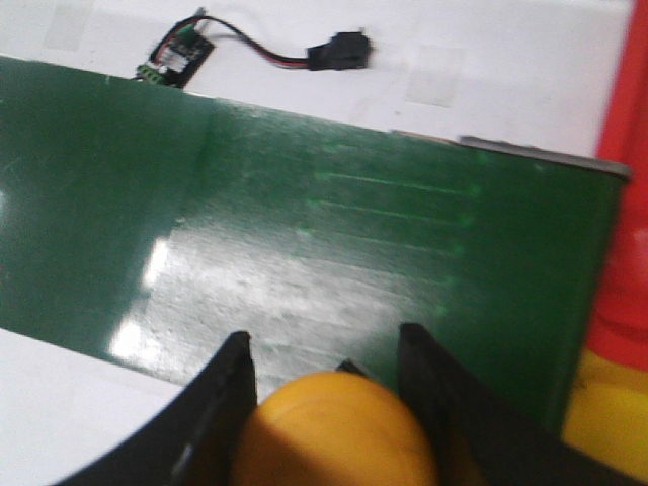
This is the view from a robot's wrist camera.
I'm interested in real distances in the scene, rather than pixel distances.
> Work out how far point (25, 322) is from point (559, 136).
I'd say 12.4 inches.
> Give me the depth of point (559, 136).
11.9 inches, roughly.
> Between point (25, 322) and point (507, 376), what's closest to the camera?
It's point (507, 376).
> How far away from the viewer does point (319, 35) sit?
About 13.5 inches from the camera.
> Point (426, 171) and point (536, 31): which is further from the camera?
I think point (536, 31).
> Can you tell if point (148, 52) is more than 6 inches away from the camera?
Yes.
